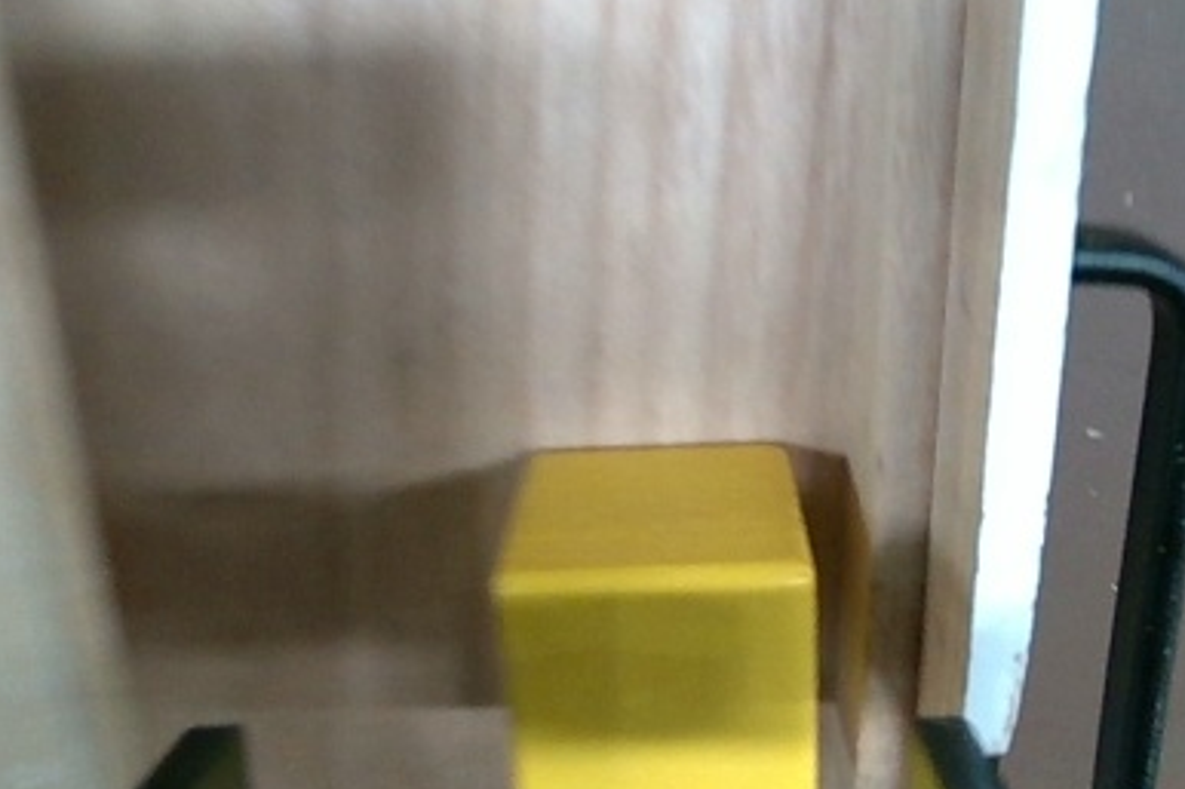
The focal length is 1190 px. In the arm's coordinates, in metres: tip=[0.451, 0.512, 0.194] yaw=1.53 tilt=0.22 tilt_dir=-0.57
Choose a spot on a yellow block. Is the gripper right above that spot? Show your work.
Yellow block: pixel (655, 637)
Going straight down, the gripper lands at: (585, 728)
Offset right in the picture ≈ 0.009 m
Offset up in the picture ≈ 0.015 m
Picture right, in the arm's axes = (cos(yaw), sin(yaw)) = (cos(1.53), sin(1.53)) = (0.041, 0.999)
Picture up, in the arm's axes = (-sin(yaw), cos(yaw)) = (-0.999, 0.041)
Move = offset right × picture right + offset up × picture up = 0.009 × (0.041, 0.999) + 0.015 × (-0.999, 0.041) = (-0.015, 0.010) m
New position = tip + move = (0.451, 0.512) + (-0.015, 0.010) = (0.436, 0.522) m
Length of the move = √((-0.015)² + 0.010²) = 0.018 m
Lined up (within 0.02 m)? 0.018 < 0.02, so yes
